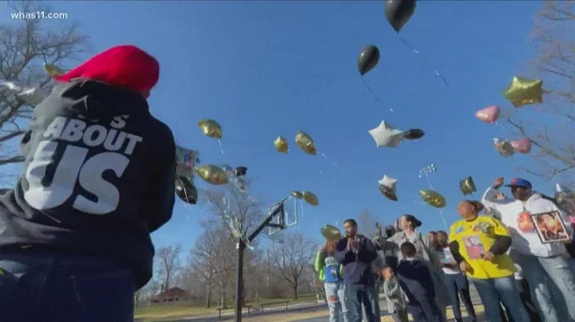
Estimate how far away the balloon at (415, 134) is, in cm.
631.2
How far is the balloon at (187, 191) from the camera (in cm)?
528.9
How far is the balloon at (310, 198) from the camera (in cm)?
814.8
